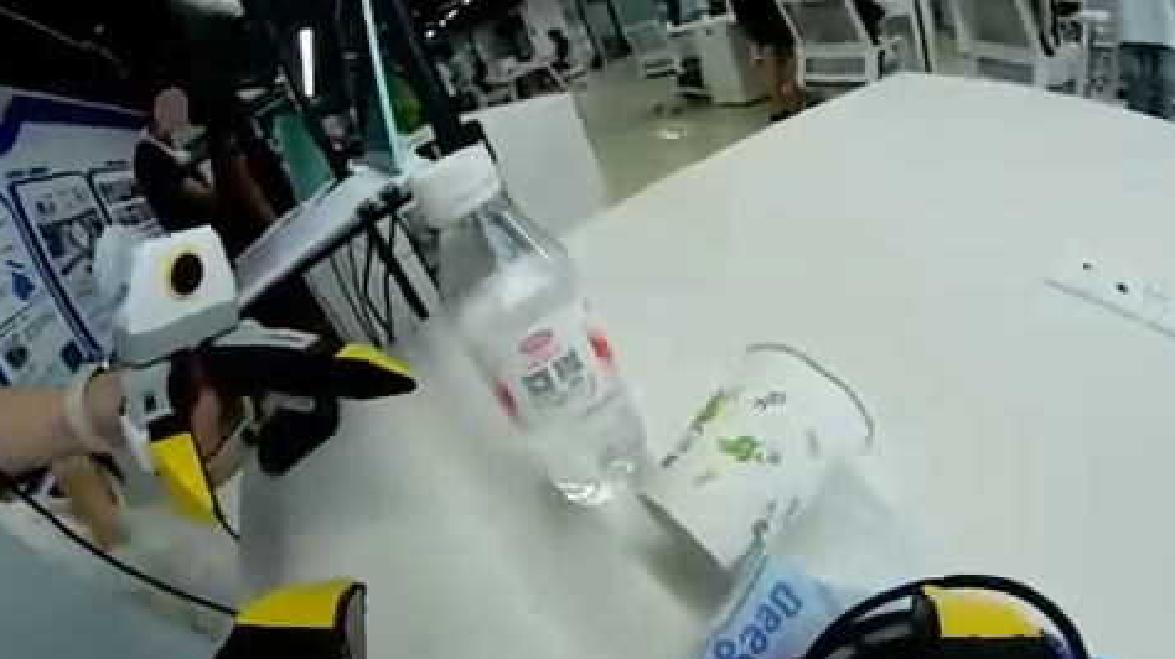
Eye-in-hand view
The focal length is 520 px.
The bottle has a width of five centimetres.
